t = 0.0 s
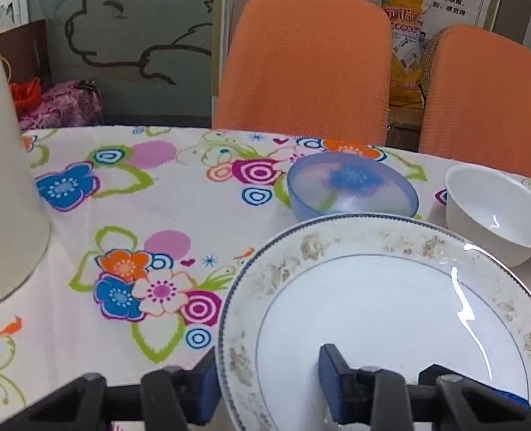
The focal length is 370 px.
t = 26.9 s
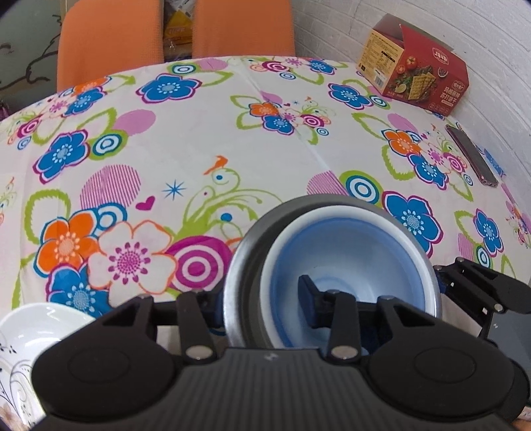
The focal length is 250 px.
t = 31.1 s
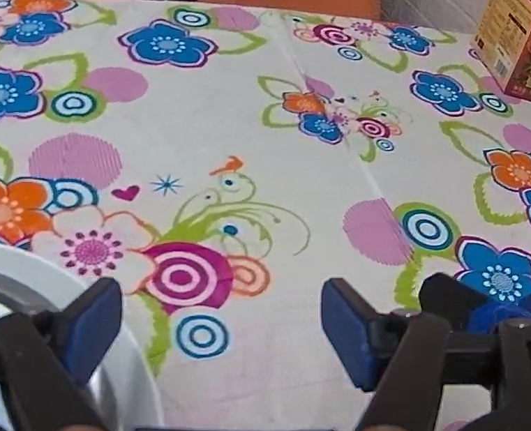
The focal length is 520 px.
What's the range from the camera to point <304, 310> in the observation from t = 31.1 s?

The scene depth at point <304, 310> in the observation from t = 31.1 s is 292 mm.

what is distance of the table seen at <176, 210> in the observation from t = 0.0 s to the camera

The scene depth at the table seen at <176, 210> in the observation from t = 0.0 s is 309 mm.

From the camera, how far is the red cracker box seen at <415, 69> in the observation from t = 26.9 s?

Measured from the camera, the red cracker box seen at <415, 69> in the observation from t = 26.9 s is 348 mm away.

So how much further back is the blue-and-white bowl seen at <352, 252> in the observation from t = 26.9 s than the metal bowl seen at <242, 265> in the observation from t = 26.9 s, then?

The blue-and-white bowl seen at <352, 252> in the observation from t = 26.9 s is more remote from the camera than the metal bowl seen at <242, 265> in the observation from t = 26.9 s by 34 mm.

